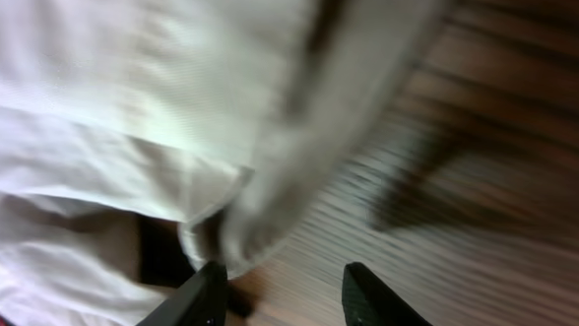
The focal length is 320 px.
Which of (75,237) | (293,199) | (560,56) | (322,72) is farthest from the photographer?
(75,237)

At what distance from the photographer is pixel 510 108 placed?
0.241 feet

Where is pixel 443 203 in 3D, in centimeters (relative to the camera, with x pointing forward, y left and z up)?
(9.2, -4.4, -1.2)

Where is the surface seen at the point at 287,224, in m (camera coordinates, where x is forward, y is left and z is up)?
(0.122, 0.001, -0.023)

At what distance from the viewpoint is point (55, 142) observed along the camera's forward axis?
0.422 feet

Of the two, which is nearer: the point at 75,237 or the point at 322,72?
the point at 322,72

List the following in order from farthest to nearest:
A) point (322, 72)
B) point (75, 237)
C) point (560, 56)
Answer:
1. point (75, 237)
2. point (322, 72)
3. point (560, 56)

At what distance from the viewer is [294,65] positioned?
0.086 metres

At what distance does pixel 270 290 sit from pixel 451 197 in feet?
0.323

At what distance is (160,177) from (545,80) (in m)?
0.119

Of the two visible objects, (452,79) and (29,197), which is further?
(29,197)

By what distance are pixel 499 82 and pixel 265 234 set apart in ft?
0.296

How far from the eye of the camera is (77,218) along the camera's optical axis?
148 millimetres

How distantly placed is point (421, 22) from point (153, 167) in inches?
4.01

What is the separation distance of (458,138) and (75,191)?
0.144 meters

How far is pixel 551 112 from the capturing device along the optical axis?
2.77 inches

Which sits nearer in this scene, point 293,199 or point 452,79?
point 452,79

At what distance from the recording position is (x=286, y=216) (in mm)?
120

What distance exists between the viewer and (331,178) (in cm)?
10.5

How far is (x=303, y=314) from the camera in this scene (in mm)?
152

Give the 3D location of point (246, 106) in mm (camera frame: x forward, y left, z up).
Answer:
(96, 13, 17)

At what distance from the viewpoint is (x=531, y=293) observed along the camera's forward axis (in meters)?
0.095
